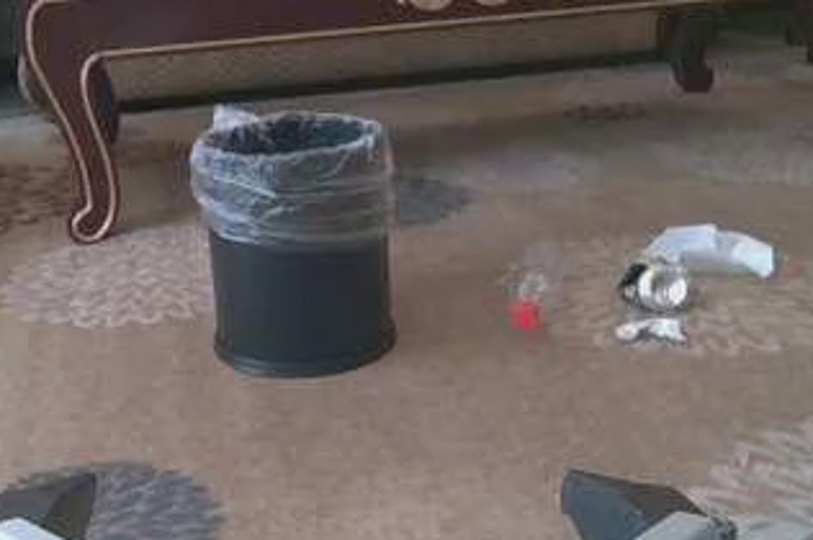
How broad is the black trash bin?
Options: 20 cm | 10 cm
20 cm
